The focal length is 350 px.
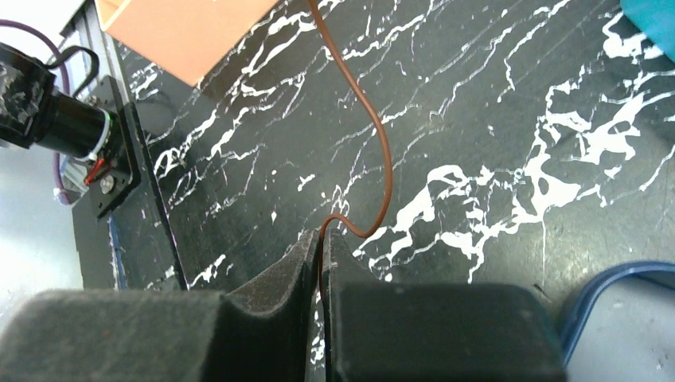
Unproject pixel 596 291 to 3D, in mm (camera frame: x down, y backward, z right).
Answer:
(30, -105, 80)

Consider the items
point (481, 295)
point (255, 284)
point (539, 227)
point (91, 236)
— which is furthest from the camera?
point (91, 236)

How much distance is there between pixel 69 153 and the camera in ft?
1.23

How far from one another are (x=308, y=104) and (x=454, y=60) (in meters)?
0.11

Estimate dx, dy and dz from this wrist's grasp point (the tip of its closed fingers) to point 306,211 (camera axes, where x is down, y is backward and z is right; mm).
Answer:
(-6, -90, -14)

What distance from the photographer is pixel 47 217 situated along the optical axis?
1.408 feet

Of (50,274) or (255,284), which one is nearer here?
(255,284)

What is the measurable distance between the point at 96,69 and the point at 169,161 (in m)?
0.19

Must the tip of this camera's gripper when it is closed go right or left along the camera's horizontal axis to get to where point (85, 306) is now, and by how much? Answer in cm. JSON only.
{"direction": "left", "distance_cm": 1.6}

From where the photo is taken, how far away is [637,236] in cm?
15.0

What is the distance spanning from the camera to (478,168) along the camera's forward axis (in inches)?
7.52

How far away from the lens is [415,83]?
225 millimetres

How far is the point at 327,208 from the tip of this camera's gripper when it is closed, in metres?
0.08

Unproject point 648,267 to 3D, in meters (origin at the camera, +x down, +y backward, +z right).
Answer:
(0.022, -0.102, 0.092)

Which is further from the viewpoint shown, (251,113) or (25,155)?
(25,155)

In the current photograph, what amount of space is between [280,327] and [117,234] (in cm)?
35.7

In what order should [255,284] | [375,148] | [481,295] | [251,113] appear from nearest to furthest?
[481,295] → [255,284] → [375,148] → [251,113]

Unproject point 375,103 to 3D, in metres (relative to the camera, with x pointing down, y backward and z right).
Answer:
(-0.063, -0.236, 0.025)

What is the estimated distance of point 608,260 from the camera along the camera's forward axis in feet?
0.50

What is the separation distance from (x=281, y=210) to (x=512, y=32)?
186mm

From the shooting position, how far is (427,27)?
0.23 meters

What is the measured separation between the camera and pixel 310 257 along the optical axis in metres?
0.12

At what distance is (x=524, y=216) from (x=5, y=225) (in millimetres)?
650

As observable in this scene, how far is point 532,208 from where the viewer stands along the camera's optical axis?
0.17 meters

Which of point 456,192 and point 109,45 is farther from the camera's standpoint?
point 109,45

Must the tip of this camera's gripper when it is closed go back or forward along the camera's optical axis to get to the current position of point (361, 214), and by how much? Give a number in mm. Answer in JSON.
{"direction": "forward", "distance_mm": 69}

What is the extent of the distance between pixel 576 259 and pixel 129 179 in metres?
0.38
